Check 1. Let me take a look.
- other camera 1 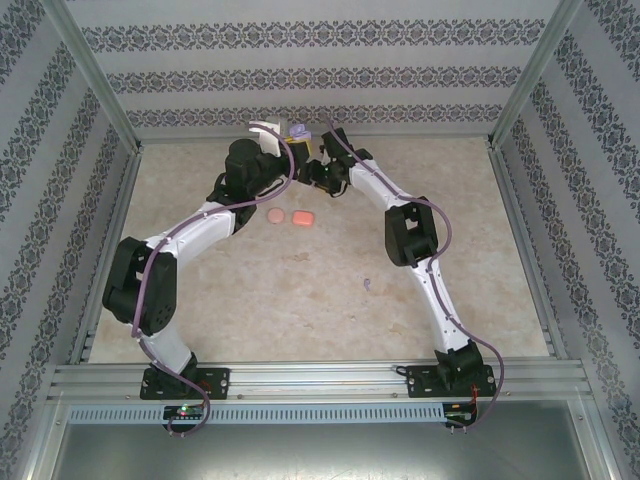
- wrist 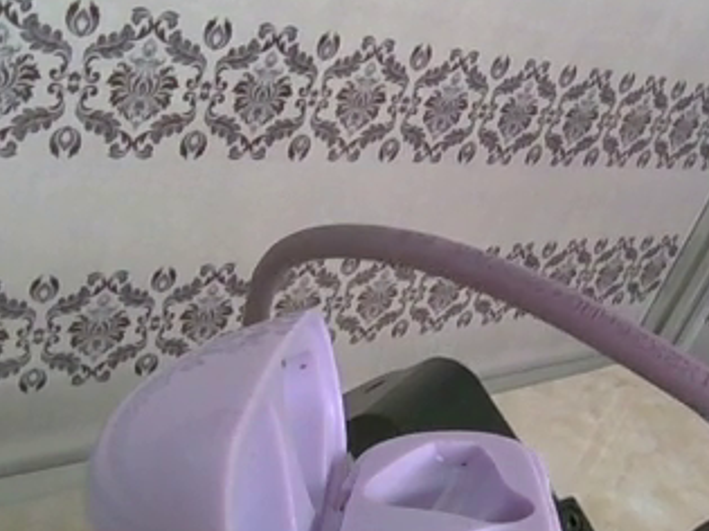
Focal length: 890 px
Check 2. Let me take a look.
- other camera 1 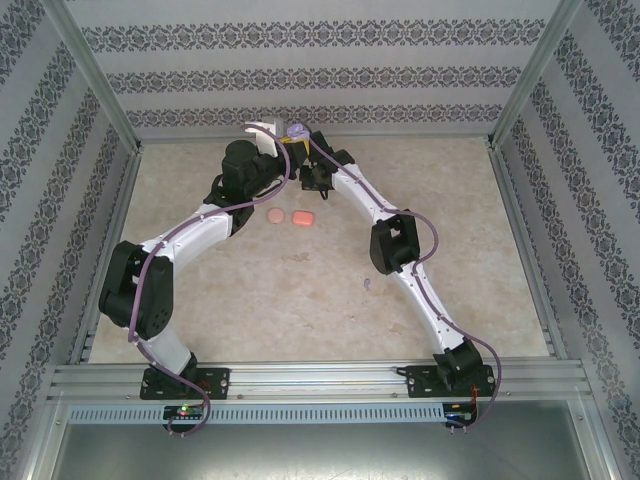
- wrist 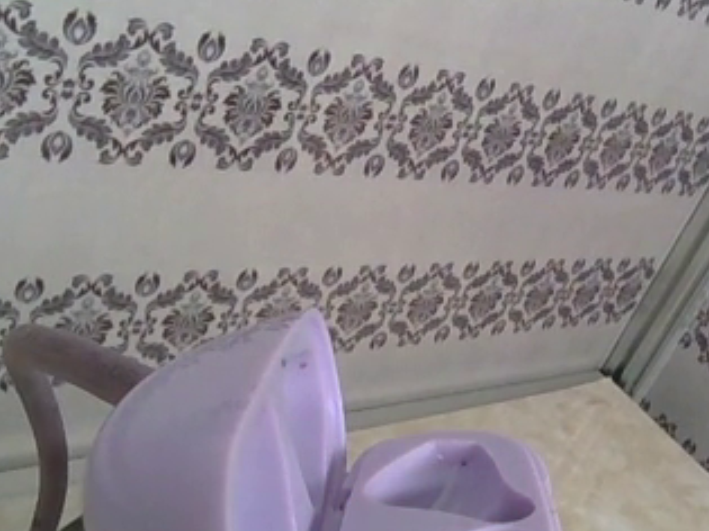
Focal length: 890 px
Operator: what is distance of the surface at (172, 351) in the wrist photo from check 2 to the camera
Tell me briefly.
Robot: The camera is 51.3 centimeters from the surface at (172, 351) in the wrist photo from check 2.
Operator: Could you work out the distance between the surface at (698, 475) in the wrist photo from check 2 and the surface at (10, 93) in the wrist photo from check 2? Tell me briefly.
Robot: 55.8 centimeters
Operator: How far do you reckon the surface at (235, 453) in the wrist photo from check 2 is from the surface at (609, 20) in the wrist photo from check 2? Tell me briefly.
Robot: I'd say 53.5 centimeters.
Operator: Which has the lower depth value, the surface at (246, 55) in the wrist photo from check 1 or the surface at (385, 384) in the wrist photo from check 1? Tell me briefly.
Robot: Going with the surface at (385, 384) in the wrist photo from check 1.
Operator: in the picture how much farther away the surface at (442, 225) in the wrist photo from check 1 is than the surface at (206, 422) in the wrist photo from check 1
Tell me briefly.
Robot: Depth difference is 49.7 centimeters.
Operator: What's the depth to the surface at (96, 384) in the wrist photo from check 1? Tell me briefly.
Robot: Roughly 48.3 centimeters.
